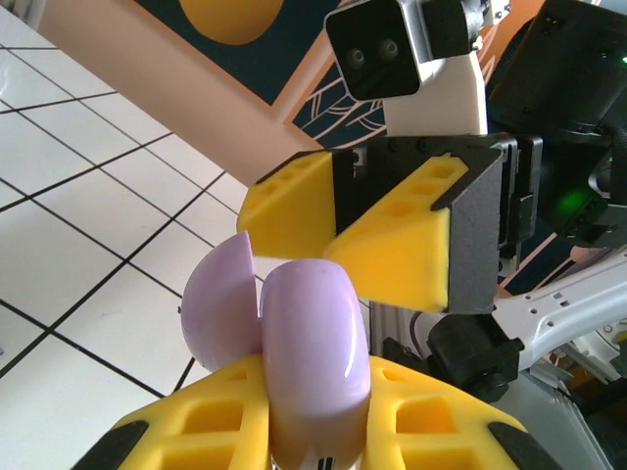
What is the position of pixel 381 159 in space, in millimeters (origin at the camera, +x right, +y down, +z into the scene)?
(34, -38, 187)

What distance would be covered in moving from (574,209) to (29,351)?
1.182ft

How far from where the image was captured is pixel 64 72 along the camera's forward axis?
532 mm

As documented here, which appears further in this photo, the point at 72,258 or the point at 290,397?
the point at 72,258

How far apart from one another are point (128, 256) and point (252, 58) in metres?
0.401

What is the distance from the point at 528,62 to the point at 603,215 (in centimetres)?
10.3

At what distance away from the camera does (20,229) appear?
315 mm

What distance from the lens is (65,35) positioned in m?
0.630

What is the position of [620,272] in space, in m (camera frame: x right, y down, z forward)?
(0.310, 0.036, 0.385)

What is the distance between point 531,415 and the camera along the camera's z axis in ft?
2.363

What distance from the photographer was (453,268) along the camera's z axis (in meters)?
0.119

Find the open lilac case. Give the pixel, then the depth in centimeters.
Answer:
[313, 333], 6.8 centimeters

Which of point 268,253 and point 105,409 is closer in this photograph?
point 268,253

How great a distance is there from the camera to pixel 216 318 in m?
0.083

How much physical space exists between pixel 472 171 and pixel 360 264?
49 mm

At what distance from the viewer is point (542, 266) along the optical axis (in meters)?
0.678

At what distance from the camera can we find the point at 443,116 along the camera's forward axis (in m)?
0.167

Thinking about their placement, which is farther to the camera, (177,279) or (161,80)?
(161,80)
